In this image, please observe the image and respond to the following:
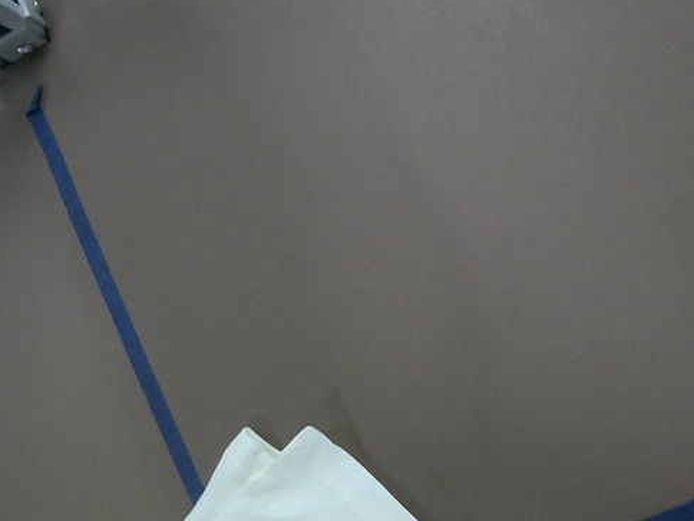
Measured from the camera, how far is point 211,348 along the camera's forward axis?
14.22 inches

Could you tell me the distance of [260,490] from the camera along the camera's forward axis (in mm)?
347

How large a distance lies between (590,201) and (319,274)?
142 mm

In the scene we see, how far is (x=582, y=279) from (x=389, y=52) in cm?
15.4

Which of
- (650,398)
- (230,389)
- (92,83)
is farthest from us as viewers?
(92,83)

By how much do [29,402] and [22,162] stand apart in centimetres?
13.9

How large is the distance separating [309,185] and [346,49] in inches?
3.00

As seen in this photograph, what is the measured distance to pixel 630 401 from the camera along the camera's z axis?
32.2 centimetres

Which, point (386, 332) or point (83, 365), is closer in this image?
point (386, 332)

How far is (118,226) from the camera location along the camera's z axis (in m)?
0.375

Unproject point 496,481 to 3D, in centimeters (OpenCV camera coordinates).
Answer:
(7.5, 11.0, 33.1)

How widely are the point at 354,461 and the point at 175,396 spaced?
0.343 feet

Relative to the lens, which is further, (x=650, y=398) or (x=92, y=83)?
(x=92, y=83)

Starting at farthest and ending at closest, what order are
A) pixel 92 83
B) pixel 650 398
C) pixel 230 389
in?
pixel 92 83 → pixel 230 389 → pixel 650 398

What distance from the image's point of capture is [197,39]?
1.221ft

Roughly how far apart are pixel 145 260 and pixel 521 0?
0.245m

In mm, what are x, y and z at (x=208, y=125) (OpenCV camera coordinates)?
(-77, -75, 368)

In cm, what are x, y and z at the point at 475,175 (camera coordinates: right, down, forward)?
(6.6, -4.4, 34.1)

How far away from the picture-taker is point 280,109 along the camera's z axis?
361mm

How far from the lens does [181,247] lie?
0.367m

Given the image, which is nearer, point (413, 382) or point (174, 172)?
point (413, 382)

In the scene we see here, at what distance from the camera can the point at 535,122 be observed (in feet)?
1.107

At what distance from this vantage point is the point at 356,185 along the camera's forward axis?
0.352m
